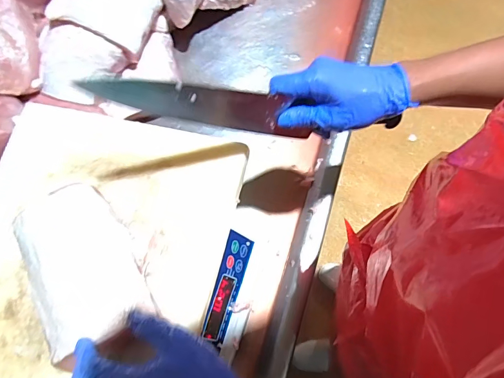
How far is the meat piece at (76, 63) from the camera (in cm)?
59.1
